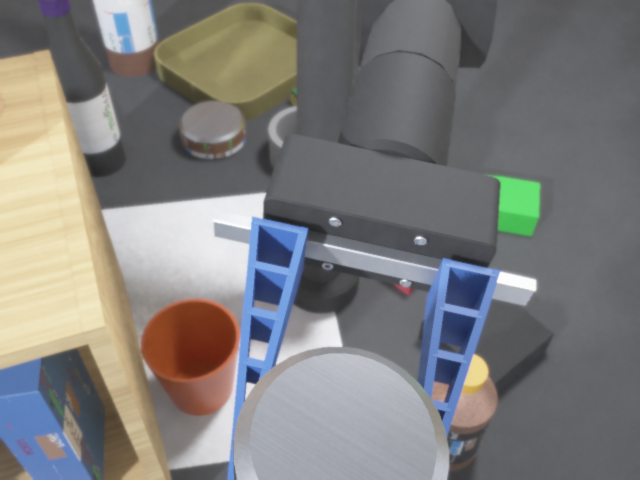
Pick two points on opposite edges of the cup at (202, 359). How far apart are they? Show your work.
True span ≈ 10.4 cm
Edge pixels: (166, 306), (229, 397)
Span in pixels = √((229 − 166)² + (397 − 306)²) = 111 px
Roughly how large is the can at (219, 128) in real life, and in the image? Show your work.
True span ≈ 8.4 cm
Edge pixels: (180, 133), (245, 126)
Span in pixels = √((245 − 180)² + (133 − 126)²) = 65 px
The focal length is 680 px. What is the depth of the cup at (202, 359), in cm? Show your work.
Depth = focal length × true span / span in pixels = 680 × 10.4 / 111 = 63.7 cm
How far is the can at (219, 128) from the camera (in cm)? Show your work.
Depth = focal length × true span / span in pixels = 680 × 8.4 / 65 = 87.9 cm
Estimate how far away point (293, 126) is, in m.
0.90
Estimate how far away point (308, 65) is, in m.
0.56
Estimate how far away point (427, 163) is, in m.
0.28
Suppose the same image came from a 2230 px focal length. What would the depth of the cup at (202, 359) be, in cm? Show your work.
Depth = focal length × true span / span in pixels = 2230 × 10.4 / 111 = 208.9 cm
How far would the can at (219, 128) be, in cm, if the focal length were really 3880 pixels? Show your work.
Depth = focal length × true span / span in pixels = 3880 × 8.4 / 65 = 501.4 cm
